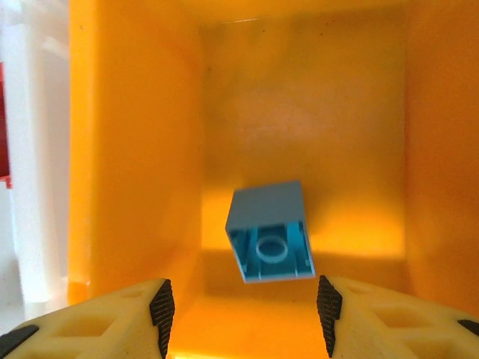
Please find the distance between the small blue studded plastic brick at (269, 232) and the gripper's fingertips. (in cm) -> 3 centimetres
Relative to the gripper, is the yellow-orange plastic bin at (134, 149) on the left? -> Yes
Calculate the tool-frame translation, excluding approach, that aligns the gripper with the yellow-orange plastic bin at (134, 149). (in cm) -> 4 centimetres left, 4 centimetres up
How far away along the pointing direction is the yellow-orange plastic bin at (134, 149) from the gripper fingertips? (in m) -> 0.02 metres
